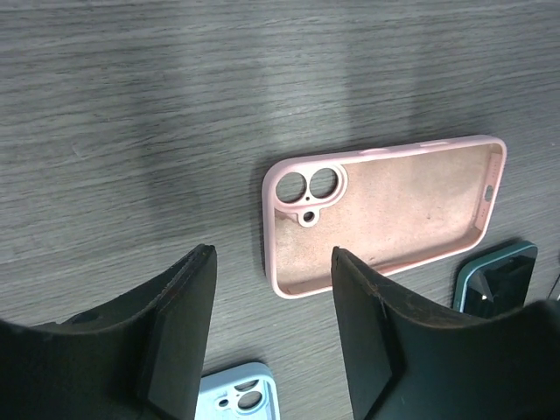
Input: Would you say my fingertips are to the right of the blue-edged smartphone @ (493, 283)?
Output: No.
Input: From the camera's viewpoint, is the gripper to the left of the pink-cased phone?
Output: Yes.
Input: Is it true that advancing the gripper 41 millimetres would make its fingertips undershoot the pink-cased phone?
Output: Yes.
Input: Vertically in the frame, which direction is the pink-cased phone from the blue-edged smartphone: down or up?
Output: Up.
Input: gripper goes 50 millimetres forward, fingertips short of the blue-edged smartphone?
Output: No.
